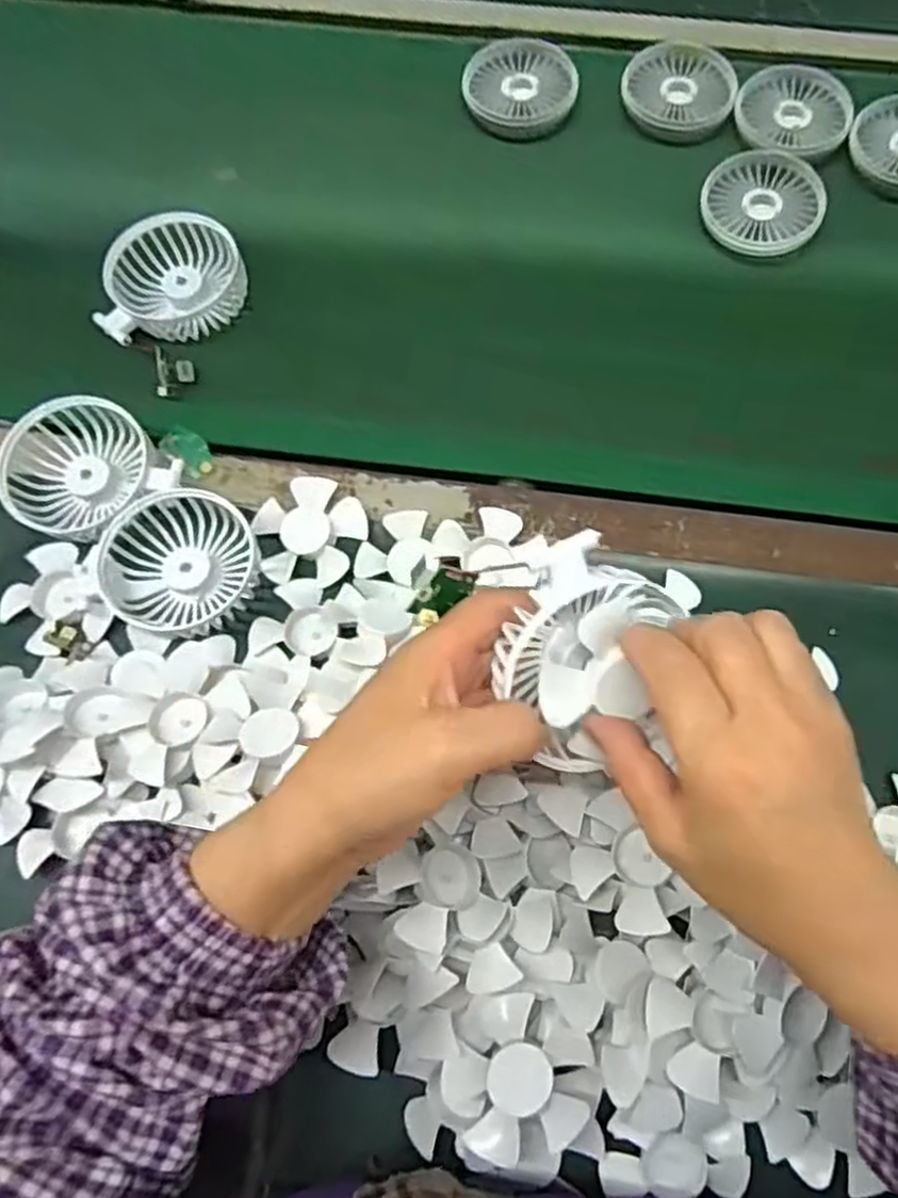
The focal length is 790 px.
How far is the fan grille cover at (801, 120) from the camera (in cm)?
60.8
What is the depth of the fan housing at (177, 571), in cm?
46.8
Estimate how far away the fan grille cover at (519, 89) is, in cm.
61.4
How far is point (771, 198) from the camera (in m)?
0.58
